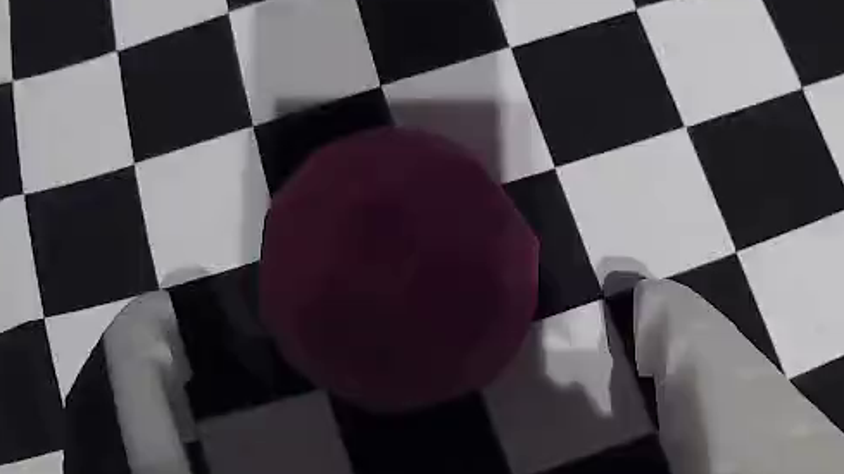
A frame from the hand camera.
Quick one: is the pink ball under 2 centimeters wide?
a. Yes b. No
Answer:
b
